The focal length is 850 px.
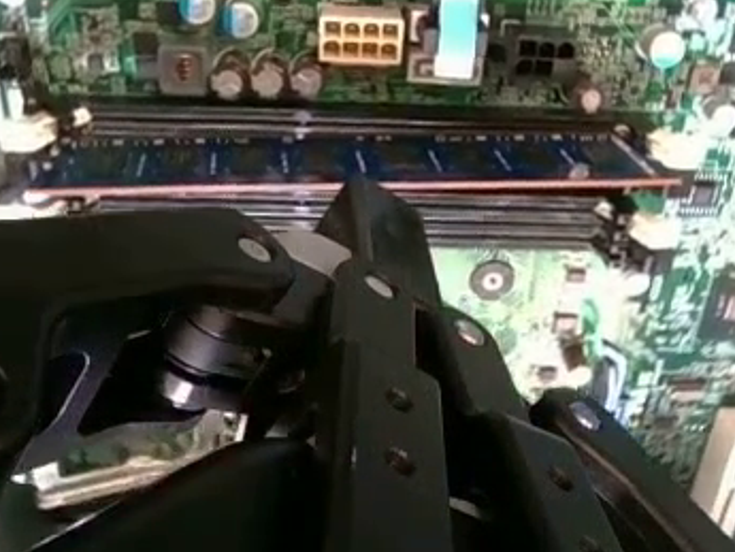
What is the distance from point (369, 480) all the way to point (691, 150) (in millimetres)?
151

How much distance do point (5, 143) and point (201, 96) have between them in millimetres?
45

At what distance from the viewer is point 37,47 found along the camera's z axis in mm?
193

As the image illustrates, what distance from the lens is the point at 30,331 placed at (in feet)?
0.252

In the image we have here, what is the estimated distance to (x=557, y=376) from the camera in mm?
249

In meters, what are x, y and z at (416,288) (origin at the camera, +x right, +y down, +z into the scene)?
(0.007, 0.002, 0.130)

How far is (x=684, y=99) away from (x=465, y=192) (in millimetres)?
59

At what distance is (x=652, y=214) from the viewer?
0.208 meters

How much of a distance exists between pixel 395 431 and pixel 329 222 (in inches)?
2.84

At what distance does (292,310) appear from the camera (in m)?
0.111

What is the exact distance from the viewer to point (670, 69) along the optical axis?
20.5cm

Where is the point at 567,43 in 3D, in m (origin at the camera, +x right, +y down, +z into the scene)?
(0.045, -0.052, 0.190)

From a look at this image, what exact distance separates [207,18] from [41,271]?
0.373 ft

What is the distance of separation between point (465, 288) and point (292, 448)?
151 millimetres

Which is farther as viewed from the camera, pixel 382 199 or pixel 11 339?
pixel 382 199

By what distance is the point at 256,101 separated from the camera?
0.196 metres

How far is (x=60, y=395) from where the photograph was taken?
0.092 metres

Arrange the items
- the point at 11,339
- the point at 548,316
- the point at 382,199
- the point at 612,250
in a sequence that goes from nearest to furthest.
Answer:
the point at 11,339
the point at 382,199
the point at 612,250
the point at 548,316

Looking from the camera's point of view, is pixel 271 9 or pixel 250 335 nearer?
pixel 250 335

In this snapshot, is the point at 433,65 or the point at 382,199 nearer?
the point at 382,199

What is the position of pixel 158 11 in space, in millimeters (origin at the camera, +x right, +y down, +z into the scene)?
(-48, -61, 190)

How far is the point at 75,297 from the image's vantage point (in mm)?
85

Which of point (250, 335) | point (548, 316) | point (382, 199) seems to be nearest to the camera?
point (250, 335)
